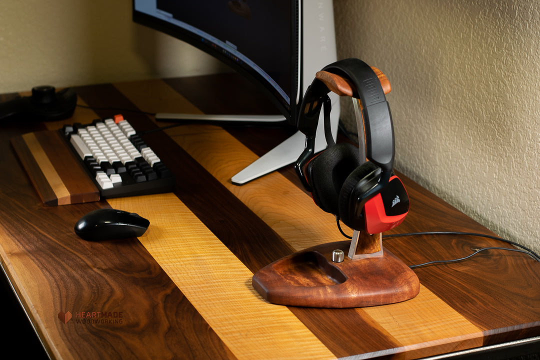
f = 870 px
For a two-finger grasp, how wide is the walnut wood plank at (54,169) (cm)? Roughly is fine. 8
The black computer mouse at (110,225) is bigger or the black and red headphone at (343,163) is bigger? black and red headphone
Which is further into the scene, the black computer mouse at (110,225) or the black headband at (369,114)? black computer mouse
Tell me the distance between the black and red headphone at (343,163) and the black computer mouse at (110,225). Use cm. Roughly is fine. 34
Does the wooden headphone stand at (332,261) have a width larger than 35 cm? No.
Length of the wooden headphone stand at (332,261) (longest side) (cm)? Roughly is fine. 32
